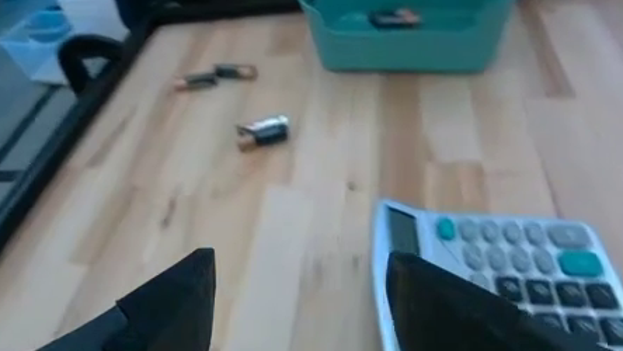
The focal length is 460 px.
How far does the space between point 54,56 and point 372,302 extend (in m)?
2.530

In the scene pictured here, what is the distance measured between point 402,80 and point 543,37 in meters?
0.156

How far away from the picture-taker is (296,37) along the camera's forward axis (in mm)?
572

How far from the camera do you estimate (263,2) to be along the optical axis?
0.622 metres

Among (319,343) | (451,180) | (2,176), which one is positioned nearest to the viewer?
(319,343)

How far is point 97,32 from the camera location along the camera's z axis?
2.413 meters

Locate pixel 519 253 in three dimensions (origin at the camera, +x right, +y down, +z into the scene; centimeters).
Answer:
(12.9, 4.9, 29.5)

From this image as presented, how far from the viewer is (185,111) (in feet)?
1.603

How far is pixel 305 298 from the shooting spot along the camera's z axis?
310 mm

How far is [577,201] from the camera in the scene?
0.345m

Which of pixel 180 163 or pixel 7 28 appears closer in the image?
pixel 180 163

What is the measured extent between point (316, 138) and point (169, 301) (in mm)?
360

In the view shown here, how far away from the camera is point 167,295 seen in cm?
7.6

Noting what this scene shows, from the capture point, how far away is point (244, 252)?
34.4 centimetres

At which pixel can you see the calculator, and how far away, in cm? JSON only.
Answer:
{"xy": [507, 282], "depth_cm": 27.9}

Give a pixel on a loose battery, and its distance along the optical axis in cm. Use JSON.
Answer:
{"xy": [265, 131], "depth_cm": 42.7}

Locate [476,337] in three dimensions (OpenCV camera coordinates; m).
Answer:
(0.025, 0.025, 0.071)

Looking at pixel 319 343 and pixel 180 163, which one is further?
pixel 180 163

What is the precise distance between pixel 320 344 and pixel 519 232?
5.83 inches
